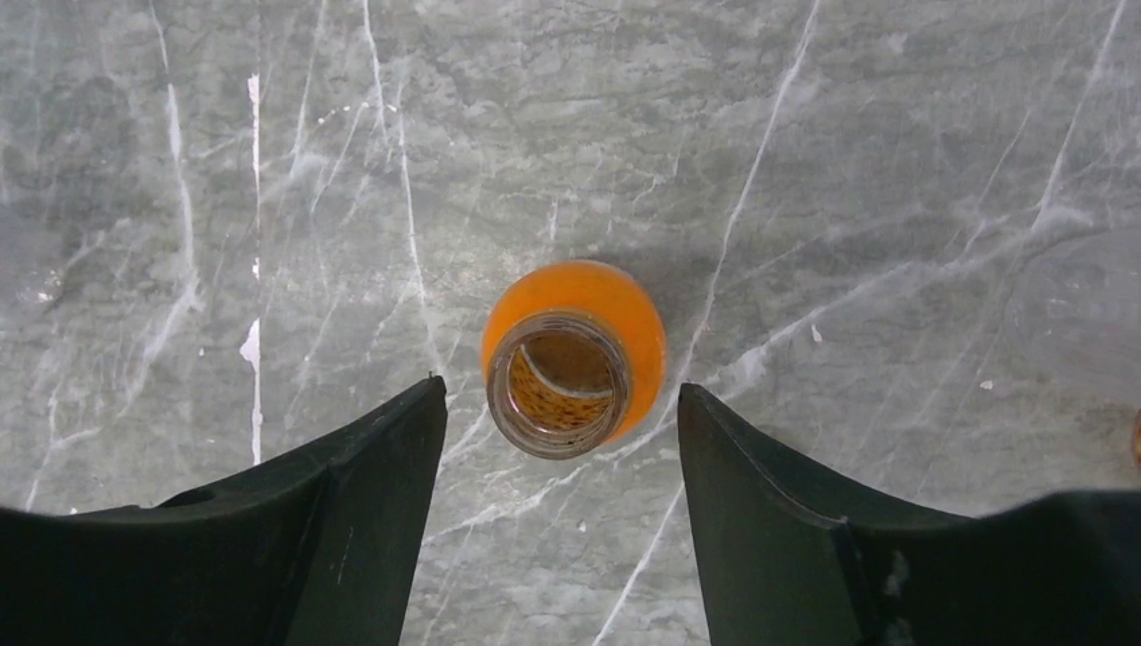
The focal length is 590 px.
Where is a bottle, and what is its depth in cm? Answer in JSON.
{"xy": [1075, 299], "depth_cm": 24.4}
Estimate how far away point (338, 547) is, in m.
0.087
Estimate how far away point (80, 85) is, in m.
0.267
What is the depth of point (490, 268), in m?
0.263
